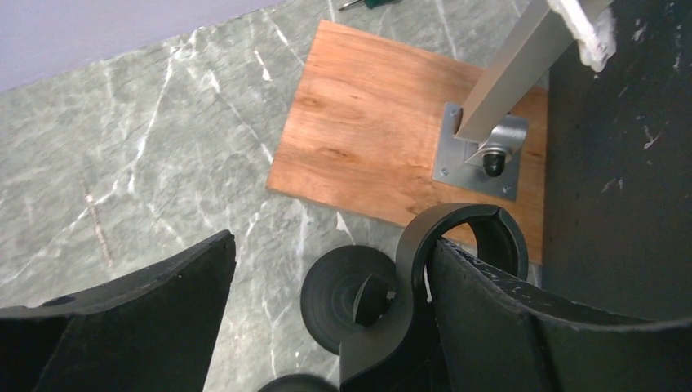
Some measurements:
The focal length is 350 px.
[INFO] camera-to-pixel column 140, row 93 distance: 0.389 meters
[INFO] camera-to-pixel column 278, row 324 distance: 0.347 meters
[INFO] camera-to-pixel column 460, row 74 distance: 0.430 meters
